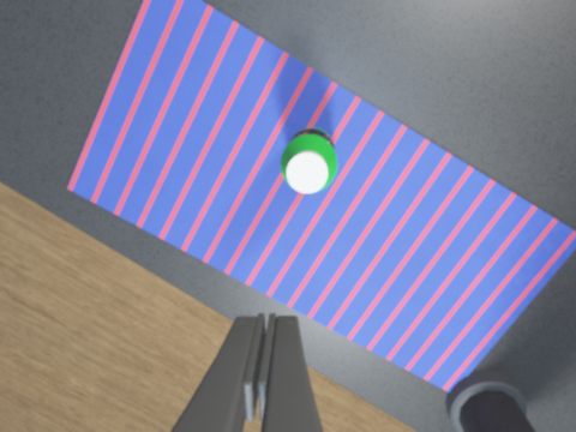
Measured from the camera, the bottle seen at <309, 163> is 29.1 centimeters away.
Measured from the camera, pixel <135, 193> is 44.3 centimeters away.
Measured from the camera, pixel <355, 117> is 40.0 centimeters away.
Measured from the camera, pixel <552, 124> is 38.8 centimeters away.
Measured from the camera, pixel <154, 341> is 137.2 centimeters away.
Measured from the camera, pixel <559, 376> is 46.8 centimeters away.
